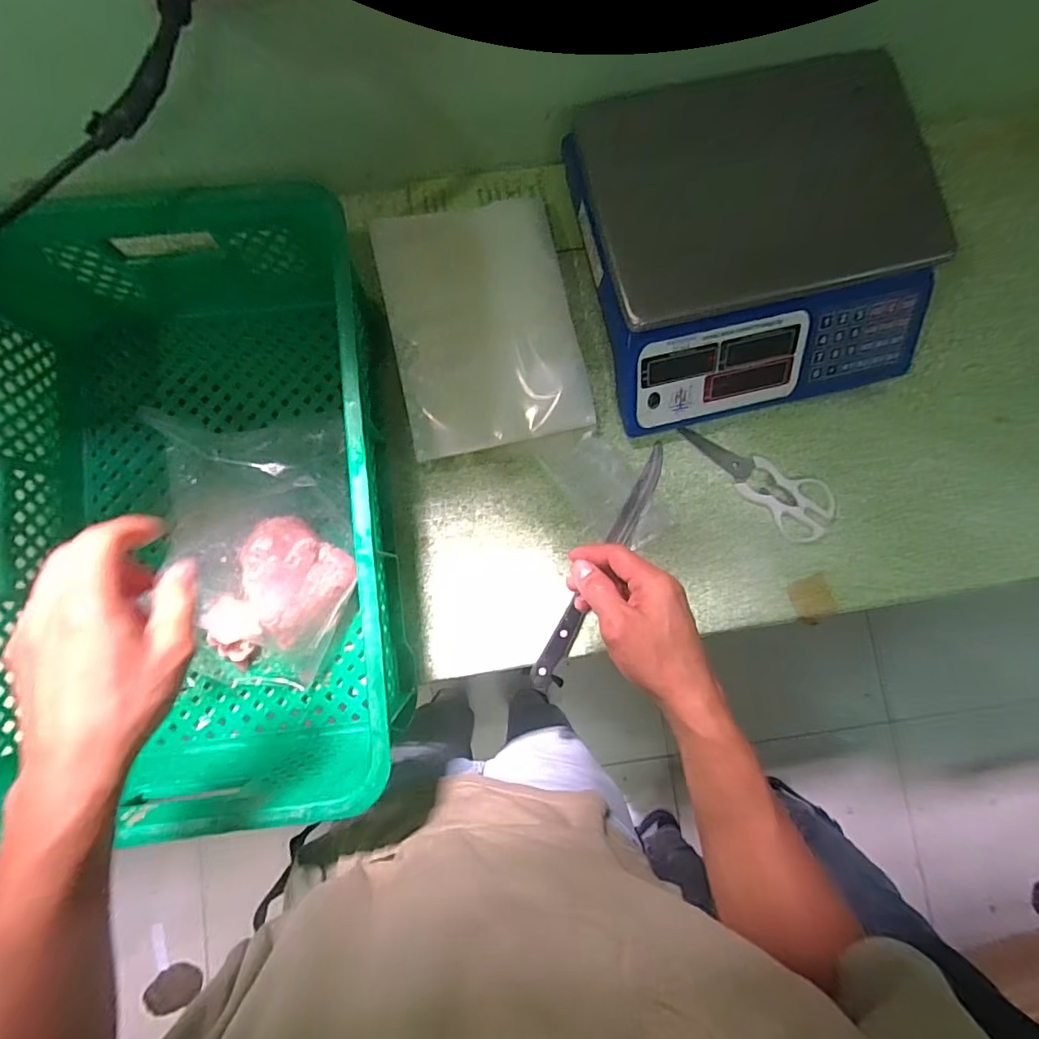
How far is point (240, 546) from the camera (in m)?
0.46
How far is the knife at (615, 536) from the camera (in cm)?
56.9
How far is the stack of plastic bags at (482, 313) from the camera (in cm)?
58.0
